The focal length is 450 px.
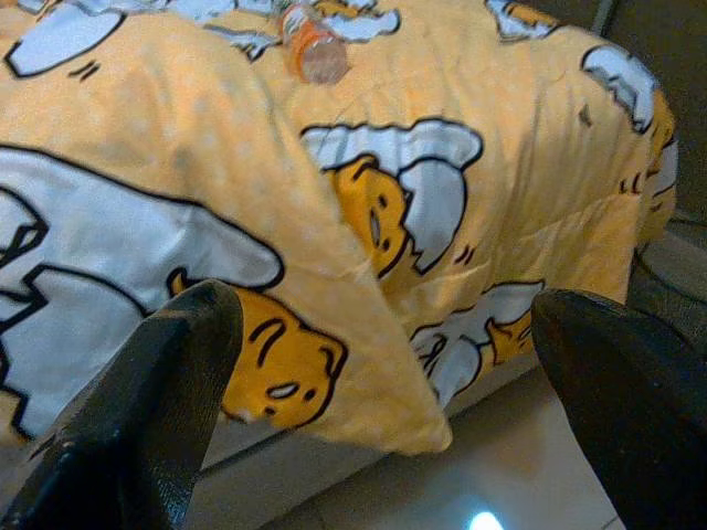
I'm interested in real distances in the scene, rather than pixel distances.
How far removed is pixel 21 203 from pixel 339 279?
21.6 cm

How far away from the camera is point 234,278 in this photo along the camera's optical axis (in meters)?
0.34

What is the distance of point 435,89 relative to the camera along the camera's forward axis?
0.45m

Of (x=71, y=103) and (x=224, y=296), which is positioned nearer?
(x=224, y=296)

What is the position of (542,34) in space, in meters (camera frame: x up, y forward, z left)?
(0.292, 0.576, -0.248)

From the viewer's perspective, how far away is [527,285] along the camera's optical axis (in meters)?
0.56

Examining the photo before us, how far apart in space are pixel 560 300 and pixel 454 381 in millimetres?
483

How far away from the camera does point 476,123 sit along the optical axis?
43.5cm

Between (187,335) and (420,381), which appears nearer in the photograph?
(187,335)

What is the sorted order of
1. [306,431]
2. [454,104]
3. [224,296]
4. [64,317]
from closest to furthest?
[224,296] → [64,317] → [306,431] → [454,104]

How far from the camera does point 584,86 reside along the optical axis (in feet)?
1.64

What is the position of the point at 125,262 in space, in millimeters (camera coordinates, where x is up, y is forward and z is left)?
(-2, 313, 159)

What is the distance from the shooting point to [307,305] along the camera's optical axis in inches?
13.24

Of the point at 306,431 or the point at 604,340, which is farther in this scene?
the point at 306,431

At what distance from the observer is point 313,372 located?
35.6 cm

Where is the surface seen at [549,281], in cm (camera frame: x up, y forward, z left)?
(-2.8, 58.0, -25.7)

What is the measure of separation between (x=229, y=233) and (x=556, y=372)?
0.27 metres

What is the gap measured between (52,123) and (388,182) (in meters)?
0.26

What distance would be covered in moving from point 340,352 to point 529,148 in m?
0.28

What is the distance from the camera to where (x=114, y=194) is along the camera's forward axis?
31.2 centimetres

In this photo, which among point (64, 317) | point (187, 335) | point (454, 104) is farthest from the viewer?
point (454, 104)

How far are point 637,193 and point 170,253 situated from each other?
0.54 m

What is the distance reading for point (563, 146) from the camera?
18.88 inches
